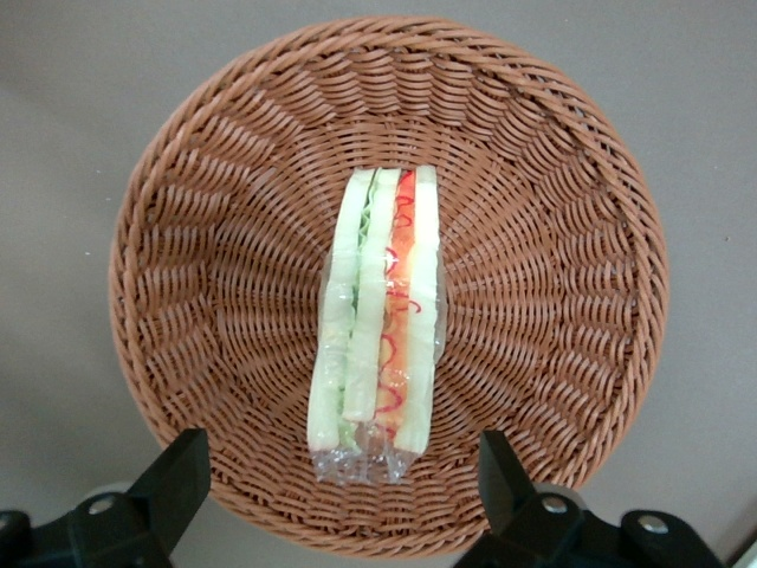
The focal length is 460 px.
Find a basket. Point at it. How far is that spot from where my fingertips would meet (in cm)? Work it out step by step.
Where the fingertips would meet: at (347, 437), depth ≈ 16.3 cm
Basket: at (556, 263), depth ≈ 27.4 cm
Forward = object depth - fingertip depth = 27.4 - 16.3 = 11.1 cm
Right of the fingertips ≈ 11.7 cm
Down from the fingertips ≈ -6.8 cm
Total distance = sqrt(forward^2 + right^2 + down^2) = sqrt(11.1^2 + 11.7^2 + (-6.8)^2) = 17.5 cm
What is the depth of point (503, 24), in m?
0.263
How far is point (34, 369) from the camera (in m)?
0.312
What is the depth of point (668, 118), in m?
0.270
